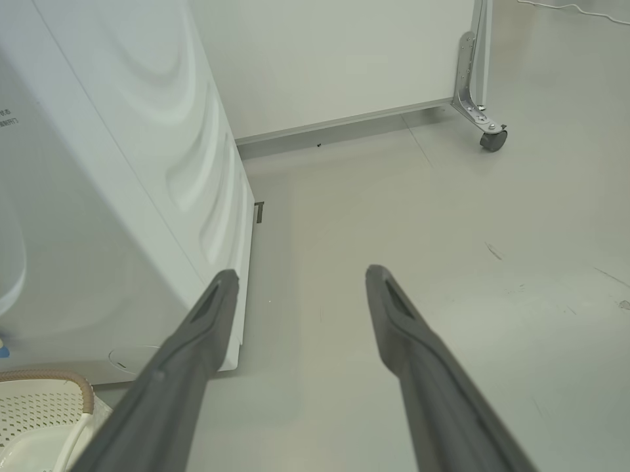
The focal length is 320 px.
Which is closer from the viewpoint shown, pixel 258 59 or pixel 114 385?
pixel 114 385

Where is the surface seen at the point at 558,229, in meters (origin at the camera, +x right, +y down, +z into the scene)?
(0.460, -0.012, 0.615)

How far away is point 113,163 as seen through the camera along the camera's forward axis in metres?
0.271

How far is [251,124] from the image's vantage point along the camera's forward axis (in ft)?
2.846

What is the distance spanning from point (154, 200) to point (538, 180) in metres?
0.773

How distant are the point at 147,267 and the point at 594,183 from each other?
0.856m

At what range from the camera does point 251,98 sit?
81.9 cm

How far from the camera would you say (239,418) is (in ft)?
1.491

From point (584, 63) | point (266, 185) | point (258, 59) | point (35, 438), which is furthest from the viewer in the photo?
point (584, 63)

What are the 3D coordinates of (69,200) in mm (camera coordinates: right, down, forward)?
(-201, -29, 252)

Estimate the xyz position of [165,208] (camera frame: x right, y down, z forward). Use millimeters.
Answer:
(-165, -31, 347)

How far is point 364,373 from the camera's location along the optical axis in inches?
18.73

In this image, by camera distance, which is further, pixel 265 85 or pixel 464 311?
pixel 265 85

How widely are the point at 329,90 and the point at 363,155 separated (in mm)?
195

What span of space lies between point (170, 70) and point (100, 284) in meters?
0.282

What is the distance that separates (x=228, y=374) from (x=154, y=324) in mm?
171

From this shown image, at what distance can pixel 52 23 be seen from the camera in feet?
0.709

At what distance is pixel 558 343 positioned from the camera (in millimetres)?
465

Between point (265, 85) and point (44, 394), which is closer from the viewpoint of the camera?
point (44, 394)

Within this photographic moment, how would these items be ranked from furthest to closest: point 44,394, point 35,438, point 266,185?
1. point 266,185
2. point 35,438
3. point 44,394

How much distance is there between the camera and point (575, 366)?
437 millimetres

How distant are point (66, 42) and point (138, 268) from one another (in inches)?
7.85

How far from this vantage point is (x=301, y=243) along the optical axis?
0.695 meters
